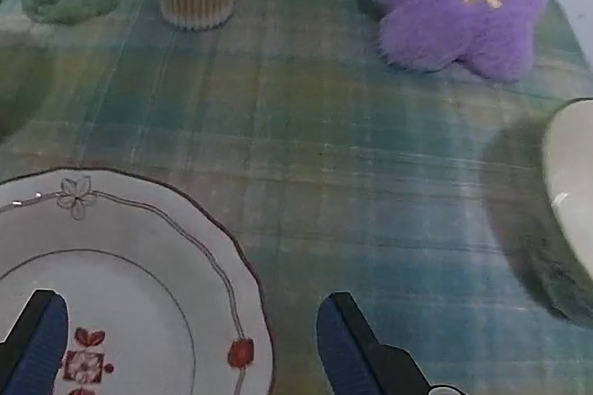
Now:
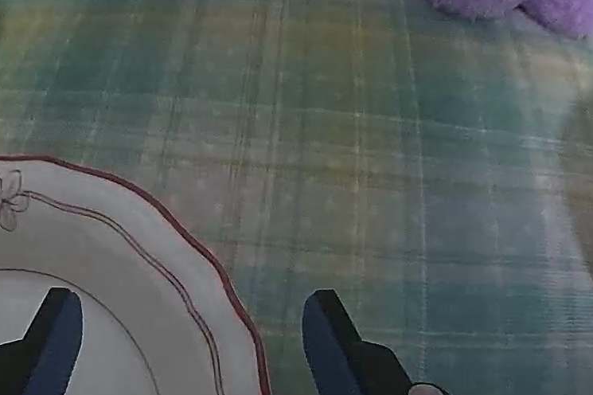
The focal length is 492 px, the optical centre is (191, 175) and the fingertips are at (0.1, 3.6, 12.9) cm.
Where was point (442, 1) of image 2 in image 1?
[394, 59]
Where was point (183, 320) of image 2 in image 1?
[210, 276]
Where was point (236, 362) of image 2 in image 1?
[246, 298]
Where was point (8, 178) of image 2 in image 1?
[80, 182]
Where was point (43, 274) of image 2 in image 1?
[101, 252]
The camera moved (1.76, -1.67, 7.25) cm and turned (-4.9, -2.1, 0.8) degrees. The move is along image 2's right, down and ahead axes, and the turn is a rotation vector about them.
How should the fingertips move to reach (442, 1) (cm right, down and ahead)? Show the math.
In image 1: (394, 59)
Lens distortion: too large to triangulate
Depth by eye ≈ 20.8 cm
Right of the camera ≈ 12.3 cm
Down from the camera ≈ -8.5 cm
From the fingertips = (right, down, depth) − fingertips = (12.3, -8.5, 20.8) − (0.1, 3.6, 12.9) = (12.2, -12.1, 7.9) cm
Between the fingers? no
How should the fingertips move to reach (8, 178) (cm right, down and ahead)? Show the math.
In image 1: (80, 182)
Lens distortion: too large to triangulate
Depth by eye ≈ 15.7 cm
Right of the camera ≈ -6.1 cm
Down from the camera ≈ 0.1 cm
From the fingertips = (right, down, depth) − fingertips = (-6.1, 0.1, 15.7) − (0.1, 3.6, 12.9) = (-6.2, -3.5, 2.8) cm
Between the fingers? no
